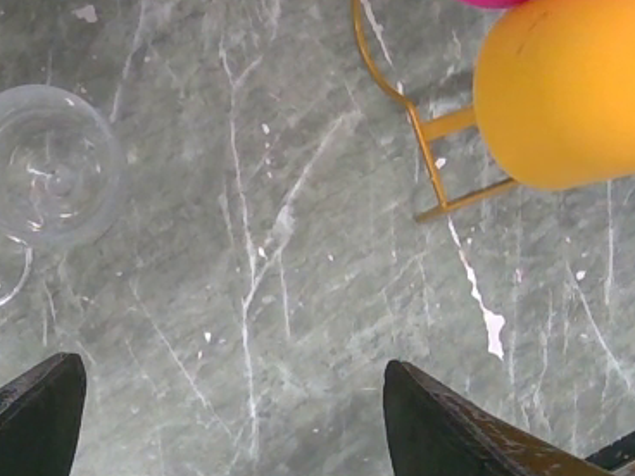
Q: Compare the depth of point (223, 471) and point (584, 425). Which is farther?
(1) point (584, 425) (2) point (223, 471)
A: (1) point (584, 425)
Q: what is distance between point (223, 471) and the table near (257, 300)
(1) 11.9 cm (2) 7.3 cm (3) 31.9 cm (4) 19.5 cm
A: (1) 11.9 cm
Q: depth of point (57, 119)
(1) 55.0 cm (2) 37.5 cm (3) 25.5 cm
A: (3) 25.5 cm
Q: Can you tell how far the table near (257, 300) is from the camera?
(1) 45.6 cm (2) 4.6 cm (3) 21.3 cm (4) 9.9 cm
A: (1) 45.6 cm
